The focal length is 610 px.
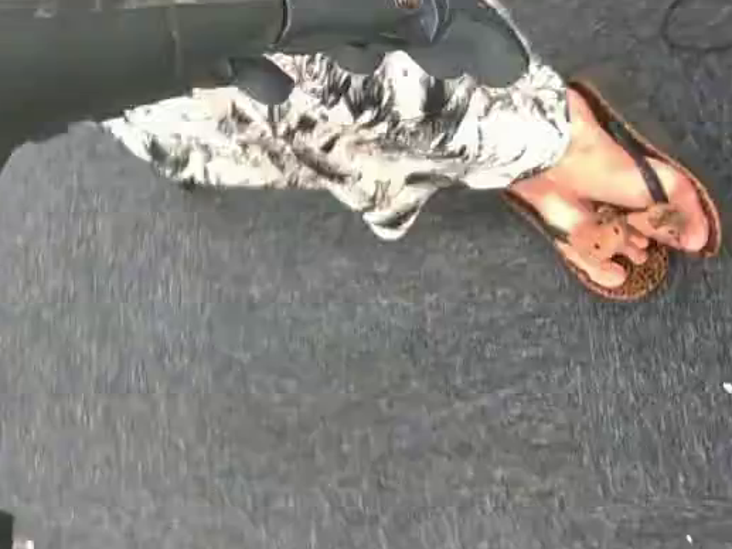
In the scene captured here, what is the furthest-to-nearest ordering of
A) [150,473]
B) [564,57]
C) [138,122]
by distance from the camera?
[150,473] > [564,57] > [138,122]

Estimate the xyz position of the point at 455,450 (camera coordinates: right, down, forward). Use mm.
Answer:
(93, 184, 638)

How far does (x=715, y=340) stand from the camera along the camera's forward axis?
1.771 feet

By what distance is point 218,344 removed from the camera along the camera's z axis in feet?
2.606

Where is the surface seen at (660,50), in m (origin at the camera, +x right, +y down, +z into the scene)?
(0.294, -0.224, 0.593)

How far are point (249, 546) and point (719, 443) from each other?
0.526 metres

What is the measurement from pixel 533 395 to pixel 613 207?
0.210 m

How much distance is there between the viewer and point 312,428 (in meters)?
0.719

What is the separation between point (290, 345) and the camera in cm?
74.6

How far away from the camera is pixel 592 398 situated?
58.1 cm

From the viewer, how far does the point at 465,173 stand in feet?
1.580

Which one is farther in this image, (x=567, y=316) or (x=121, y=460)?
(x=121, y=460)

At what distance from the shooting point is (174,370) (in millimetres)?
821

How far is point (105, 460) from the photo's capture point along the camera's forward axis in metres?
0.853

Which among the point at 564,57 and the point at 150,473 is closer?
the point at 564,57

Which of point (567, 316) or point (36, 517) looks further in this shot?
point (36, 517)

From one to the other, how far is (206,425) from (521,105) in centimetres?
56.2

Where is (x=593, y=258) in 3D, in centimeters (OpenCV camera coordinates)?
(19.1, -1.4, 50.5)

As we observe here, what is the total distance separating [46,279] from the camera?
0.953 meters

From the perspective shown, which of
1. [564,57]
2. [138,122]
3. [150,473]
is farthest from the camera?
[150,473]

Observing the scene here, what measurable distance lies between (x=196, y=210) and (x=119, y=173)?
169 mm

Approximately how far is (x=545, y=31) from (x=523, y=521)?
50.9cm

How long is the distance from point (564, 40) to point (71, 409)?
2.704 ft
